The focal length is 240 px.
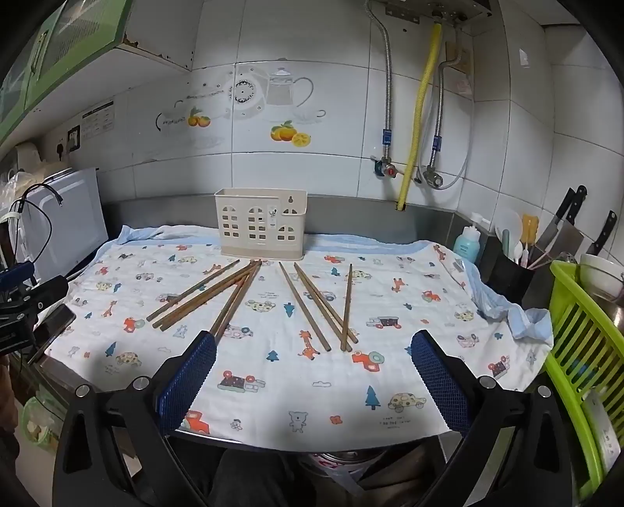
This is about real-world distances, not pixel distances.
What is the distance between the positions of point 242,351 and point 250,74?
1.992ft

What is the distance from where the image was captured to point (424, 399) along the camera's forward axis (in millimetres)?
243

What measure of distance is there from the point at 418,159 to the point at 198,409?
2.273ft

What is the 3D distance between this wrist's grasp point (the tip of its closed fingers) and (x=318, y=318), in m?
0.25

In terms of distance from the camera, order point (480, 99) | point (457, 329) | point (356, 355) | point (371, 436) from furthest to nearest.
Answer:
point (480, 99), point (457, 329), point (356, 355), point (371, 436)

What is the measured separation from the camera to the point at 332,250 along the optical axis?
22.99 inches

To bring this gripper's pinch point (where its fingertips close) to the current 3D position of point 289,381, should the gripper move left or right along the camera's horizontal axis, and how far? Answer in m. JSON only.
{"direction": "left", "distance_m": 0.027}

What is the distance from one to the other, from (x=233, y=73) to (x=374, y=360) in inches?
27.00

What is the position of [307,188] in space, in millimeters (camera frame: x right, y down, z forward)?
(-9, -199, 602)

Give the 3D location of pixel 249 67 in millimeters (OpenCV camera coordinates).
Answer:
(-153, -489, 429)

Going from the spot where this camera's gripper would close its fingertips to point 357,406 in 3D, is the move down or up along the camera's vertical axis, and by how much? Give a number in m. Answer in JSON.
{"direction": "down", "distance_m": 0.128}

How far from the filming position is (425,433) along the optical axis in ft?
0.66

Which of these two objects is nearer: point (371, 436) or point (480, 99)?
point (371, 436)

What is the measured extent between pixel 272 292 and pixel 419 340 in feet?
1.13

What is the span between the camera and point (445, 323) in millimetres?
368

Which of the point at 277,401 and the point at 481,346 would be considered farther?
the point at 481,346

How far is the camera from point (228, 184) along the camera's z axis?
0.59m

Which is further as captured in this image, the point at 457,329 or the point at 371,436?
the point at 457,329

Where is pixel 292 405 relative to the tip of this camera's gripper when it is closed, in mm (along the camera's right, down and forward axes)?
(-22, 123, 113)

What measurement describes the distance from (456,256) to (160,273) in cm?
68.1

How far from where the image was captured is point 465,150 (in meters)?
0.53

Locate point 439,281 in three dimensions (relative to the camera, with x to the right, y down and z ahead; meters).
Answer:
(0.288, 0.037, 0.484)

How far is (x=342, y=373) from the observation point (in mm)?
285

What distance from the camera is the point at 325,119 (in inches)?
20.15

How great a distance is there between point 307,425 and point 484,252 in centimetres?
54.8

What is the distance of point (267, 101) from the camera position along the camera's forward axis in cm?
48.3

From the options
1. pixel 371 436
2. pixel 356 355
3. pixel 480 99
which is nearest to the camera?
pixel 371 436
